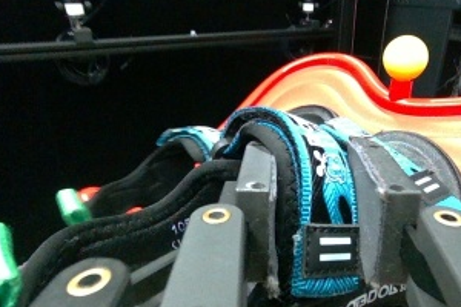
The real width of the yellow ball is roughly 3.1 cm.
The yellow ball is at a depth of 24.5 cm.
